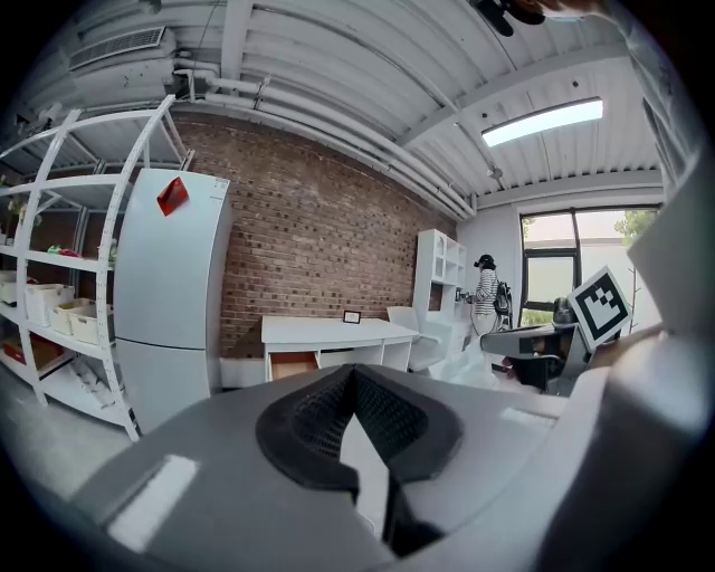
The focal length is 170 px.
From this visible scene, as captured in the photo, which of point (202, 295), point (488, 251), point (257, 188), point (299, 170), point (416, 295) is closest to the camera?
point (202, 295)

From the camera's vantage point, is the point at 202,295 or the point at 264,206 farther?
the point at 264,206

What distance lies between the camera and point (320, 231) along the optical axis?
157.5 centimetres

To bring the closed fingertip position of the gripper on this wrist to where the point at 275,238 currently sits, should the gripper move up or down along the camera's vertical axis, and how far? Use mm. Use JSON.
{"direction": "up", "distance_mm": 468}

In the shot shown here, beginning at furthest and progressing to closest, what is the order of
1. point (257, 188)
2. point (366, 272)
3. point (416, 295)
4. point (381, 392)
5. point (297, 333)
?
1. point (416, 295)
2. point (366, 272)
3. point (257, 188)
4. point (297, 333)
5. point (381, 392)

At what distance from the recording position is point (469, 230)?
9.497 ft

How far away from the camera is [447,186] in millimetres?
2024

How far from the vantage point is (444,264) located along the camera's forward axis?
7.172ft

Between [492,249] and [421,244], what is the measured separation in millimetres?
1576

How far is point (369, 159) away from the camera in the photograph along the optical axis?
1.666 metres

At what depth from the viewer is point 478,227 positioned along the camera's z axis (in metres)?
2.760

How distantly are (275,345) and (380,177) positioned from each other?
2206 millimetres

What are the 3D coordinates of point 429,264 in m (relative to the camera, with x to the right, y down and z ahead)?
(0.958, -0.289, 2.091)

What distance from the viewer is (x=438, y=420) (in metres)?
0.050

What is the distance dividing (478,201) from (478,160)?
1.084 metres

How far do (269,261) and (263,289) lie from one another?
0.801 ft

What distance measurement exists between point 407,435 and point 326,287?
161.0 centimetres

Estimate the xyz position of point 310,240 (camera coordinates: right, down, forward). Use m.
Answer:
(-0.430, -0.428, 1.524)

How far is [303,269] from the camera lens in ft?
4.940

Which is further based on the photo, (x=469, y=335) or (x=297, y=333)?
(x=469, y=335)

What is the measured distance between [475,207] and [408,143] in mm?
1893

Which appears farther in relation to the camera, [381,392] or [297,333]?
[297,333]

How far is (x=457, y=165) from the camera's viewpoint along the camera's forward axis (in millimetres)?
2005

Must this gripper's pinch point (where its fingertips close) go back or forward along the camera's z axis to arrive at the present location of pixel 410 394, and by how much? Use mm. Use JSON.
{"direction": "back", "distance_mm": 39}

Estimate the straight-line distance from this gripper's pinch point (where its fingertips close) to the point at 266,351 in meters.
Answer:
0.952

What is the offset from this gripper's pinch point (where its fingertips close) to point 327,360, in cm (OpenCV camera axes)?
(-27.2, 64.4, 139.6)

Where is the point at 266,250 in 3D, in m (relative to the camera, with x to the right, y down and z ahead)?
(-0.759, -0.302, 1.323)
